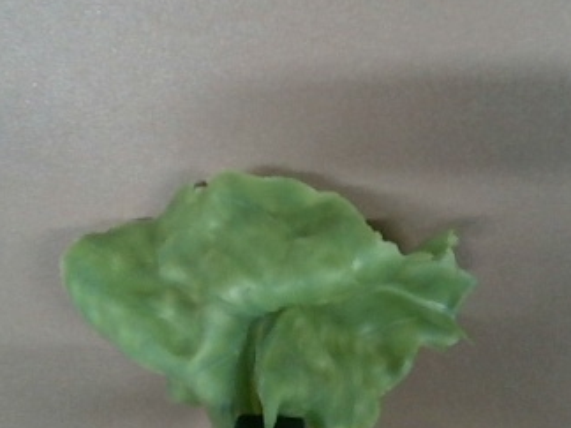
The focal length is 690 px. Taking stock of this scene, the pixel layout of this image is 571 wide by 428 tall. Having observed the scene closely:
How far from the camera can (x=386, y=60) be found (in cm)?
19.8

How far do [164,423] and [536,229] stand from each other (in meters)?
0.13

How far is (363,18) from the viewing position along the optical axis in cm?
19.6

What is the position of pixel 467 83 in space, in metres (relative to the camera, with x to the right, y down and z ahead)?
(0.054, -0.038, 0.198)

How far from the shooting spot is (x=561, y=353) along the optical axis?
214 millimetres

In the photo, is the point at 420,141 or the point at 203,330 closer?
the point at 203,330

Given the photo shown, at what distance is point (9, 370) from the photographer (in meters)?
0.22

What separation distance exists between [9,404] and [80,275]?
0.08 meters

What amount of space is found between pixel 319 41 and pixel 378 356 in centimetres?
9.1

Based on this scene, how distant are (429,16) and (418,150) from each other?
39mm

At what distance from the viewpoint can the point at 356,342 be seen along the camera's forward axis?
0.570ft

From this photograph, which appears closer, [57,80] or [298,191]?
[298,191]

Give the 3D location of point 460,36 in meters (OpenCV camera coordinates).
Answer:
(0.051, -0.051, 0.196)

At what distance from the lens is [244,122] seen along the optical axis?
0.20 meters

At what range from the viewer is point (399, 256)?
17.5cm

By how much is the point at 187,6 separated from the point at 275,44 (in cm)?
2.7

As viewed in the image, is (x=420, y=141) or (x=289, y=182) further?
(x=420, y=141)

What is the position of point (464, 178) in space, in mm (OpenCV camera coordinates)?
(54, -11, 204)

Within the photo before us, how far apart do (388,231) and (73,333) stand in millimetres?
104

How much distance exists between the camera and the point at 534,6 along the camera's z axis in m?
0.19

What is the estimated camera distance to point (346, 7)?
19.5 centimetres
